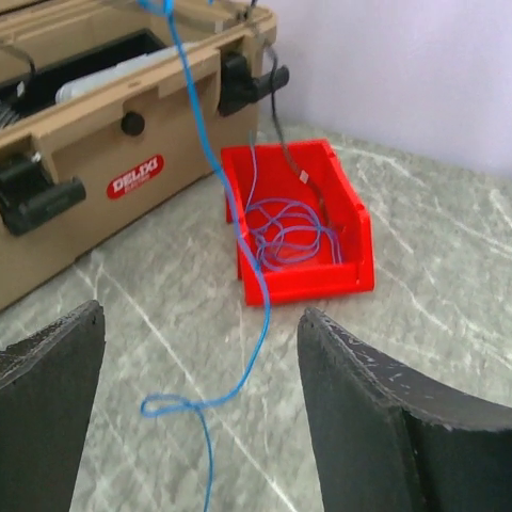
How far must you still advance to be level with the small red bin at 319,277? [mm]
172
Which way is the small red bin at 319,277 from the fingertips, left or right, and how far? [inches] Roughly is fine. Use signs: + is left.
-4
